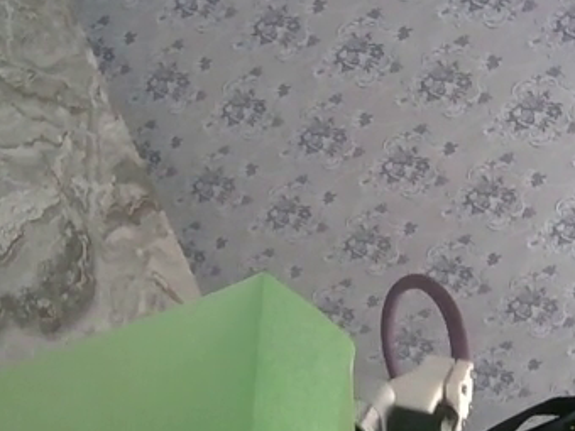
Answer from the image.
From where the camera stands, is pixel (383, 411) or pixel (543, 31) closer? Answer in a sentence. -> For pixel (383, 411) versus pixel (543, 31), closer to the camera is pixel (383, 411).
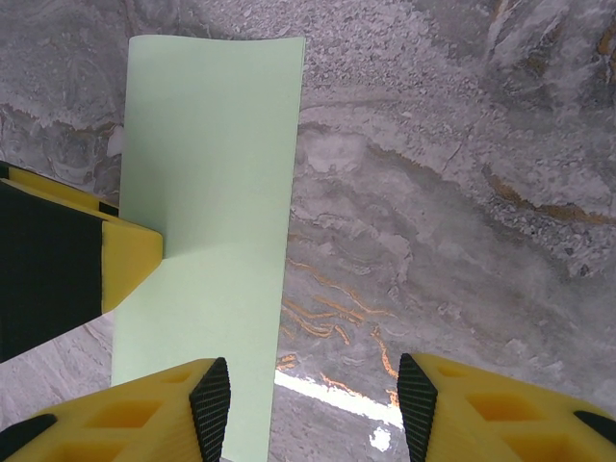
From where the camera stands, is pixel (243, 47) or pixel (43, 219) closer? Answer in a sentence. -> For pixel (243, 47) versus pixel (43, 219), closer to the camera is pixel (43, 219).
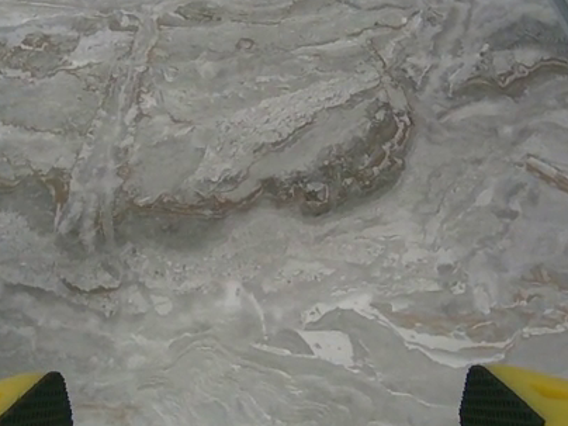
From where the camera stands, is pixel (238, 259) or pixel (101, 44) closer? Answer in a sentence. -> For pixel (238, 259) versus pixel (101, 44), closer to the camera is pixel (238, 259).
